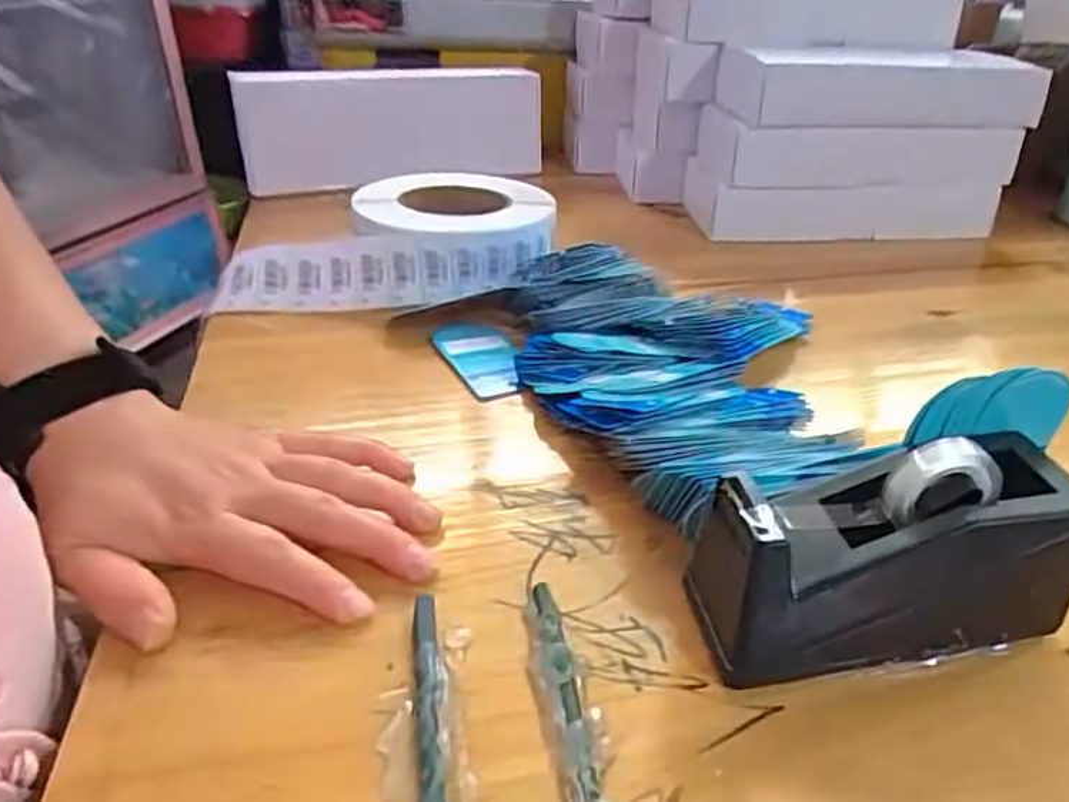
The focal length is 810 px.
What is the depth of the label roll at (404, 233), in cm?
61.0
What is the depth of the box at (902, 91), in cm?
71.1
